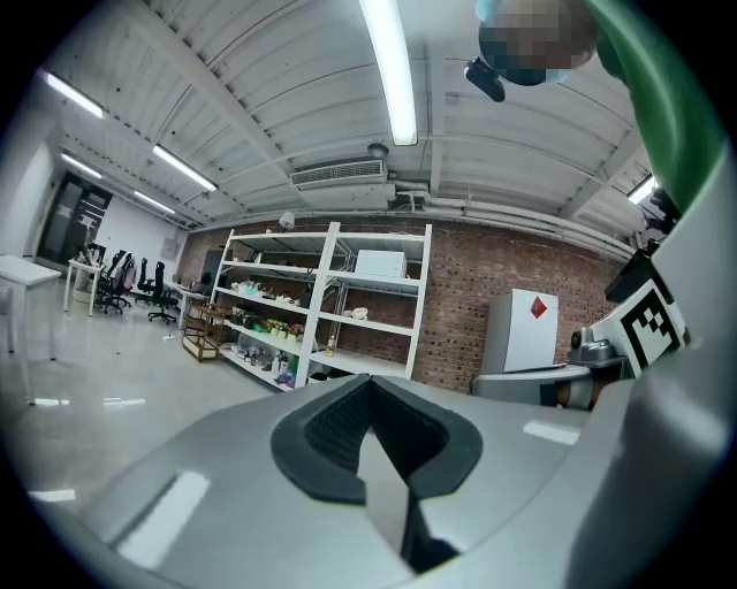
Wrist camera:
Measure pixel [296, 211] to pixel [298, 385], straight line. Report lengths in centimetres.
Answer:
267.7 centimetres
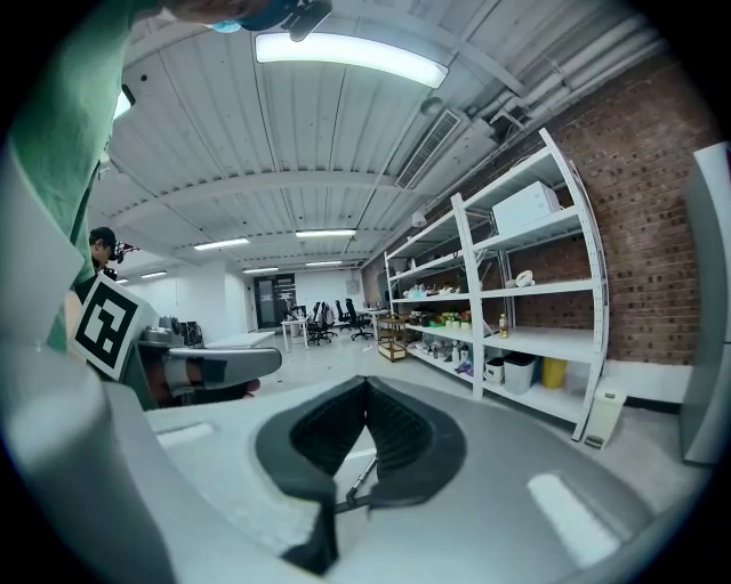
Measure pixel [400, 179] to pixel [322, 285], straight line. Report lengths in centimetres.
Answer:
503.1 centimetres
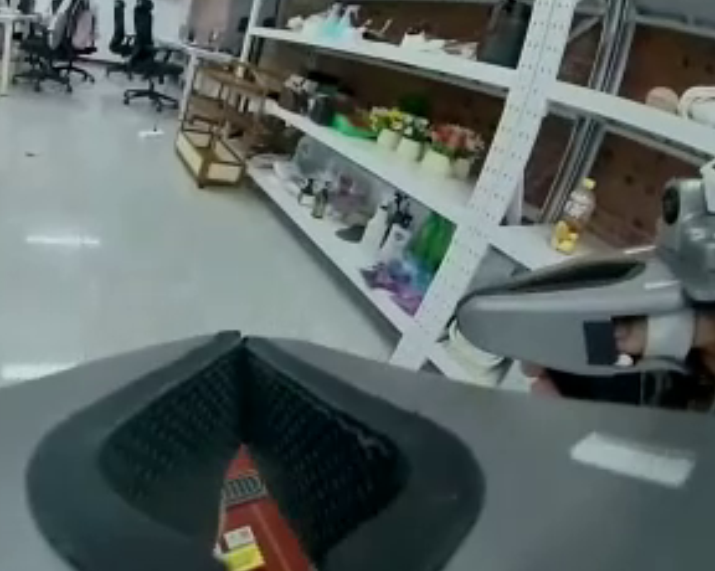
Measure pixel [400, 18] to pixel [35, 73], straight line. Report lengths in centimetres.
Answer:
392.1 centimetres
